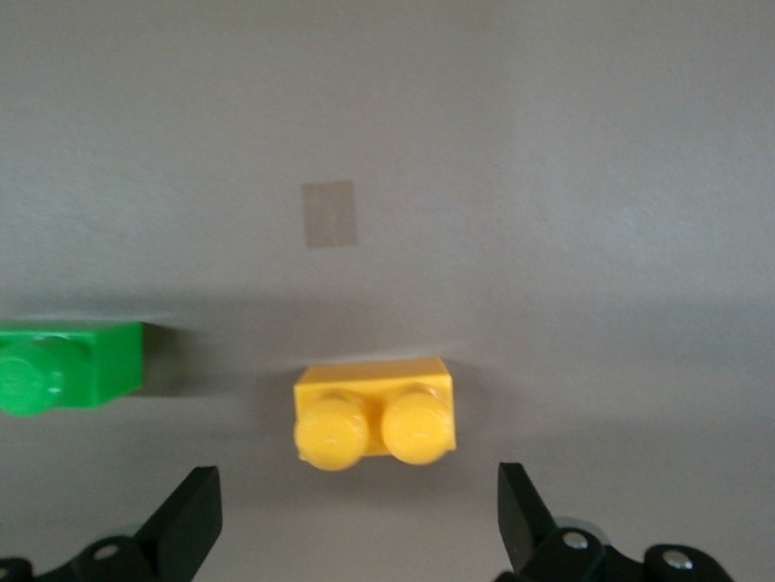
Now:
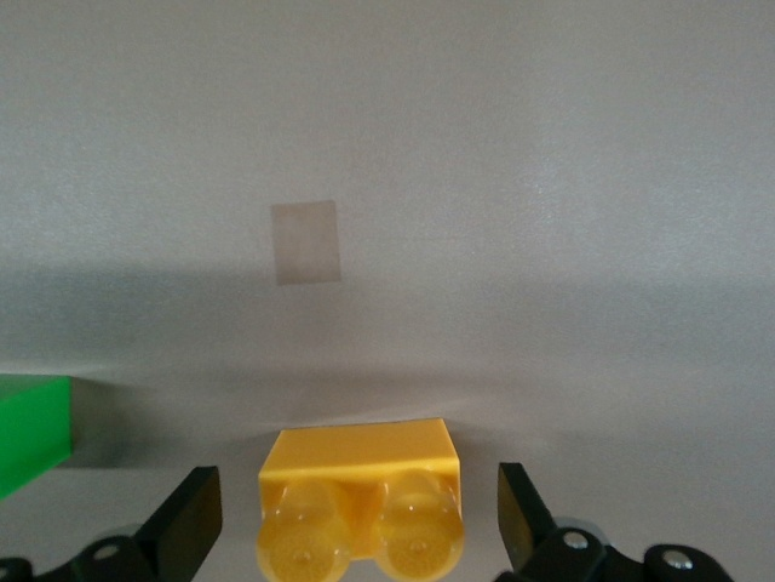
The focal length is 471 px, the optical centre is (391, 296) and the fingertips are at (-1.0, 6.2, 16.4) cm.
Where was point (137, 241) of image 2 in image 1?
[195, 214]
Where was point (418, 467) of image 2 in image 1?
[417, 381]
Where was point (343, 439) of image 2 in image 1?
[359, 369]
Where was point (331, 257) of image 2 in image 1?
[350, 226]
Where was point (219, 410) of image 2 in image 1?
[260, 349]
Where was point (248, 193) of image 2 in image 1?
[283, 174]
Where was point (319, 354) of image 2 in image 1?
[340, 304]
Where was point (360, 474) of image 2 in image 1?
[373, 387]
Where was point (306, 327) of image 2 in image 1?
[330, 282]
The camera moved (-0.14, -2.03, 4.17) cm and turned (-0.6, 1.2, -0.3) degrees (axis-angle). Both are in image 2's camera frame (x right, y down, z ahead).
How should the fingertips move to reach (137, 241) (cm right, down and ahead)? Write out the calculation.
Same point in image 1: (195, 214)
Lens distortion: small
With the camera's turn undone = (195, 214) rotated by (0.6, -1.2, 0.3) degrees = (183, 207)
Shift in x = 183 - 137 = 46 px
Pixels from centre = 183 - 391 = -208 px
Depth = (focal length × move right - pixels from centre × move ahead) / shift = (471 × (-0.14) - (-208) × 4.17) / 46 = (-65.94 - (-867.36)) / 46 = 801.42 / 46 = 17.4 cm
Right of the camera = (x - centre x) × depth / focal length = (137 - 391) × 17.4 / 471 = -9.4 cm
Down from the camera = (y - centre y) × depth / focal length = (241 - 296) × 17.4 / 471 = -2.0 cm
Offset = (right, down, depth) - fingertips = (-9.4, -2.0, 17.4) - (-1.0, 6.2, 16.4) = (-8.4, -8.2, 1.0) cm
Between the fingers? no
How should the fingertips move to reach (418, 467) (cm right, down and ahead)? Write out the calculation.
Same point in image 1: (417, 381)
Lens distortion: small
With the camera's turn undone = (417, 381) rotated by (0.6, -1.2, 0.3) degrees = (407, 376)
Shift in y = 376 - 467 = -91 px
Pixels from centre = 376 - 296 = 80 px
Depth = (focal length × move down - pixels from centre × move ahead) / shift = (471 × (-2.03) - 80 × 4.17) / (-91) = (-956.13 - 333.6) / (-91) = -1289.73 / (-91) = 14.2 cm
Right of the camera = (x - centre x) × depth / focal length = (418 - 391) × 14.2 / 471 = 0.8 cm
Down from the camera = (y - centre y) × depth / focal length = (467 - 296) × 14.2 / 471 = 5.2 cm
Offset = (right, down, depth) - fingertips = (0.8, 5.2, 14.2) - (-1.0, 6.2, 16.4) = (1.8, -1.0, -2.2) cm
Between the fingers? maybe
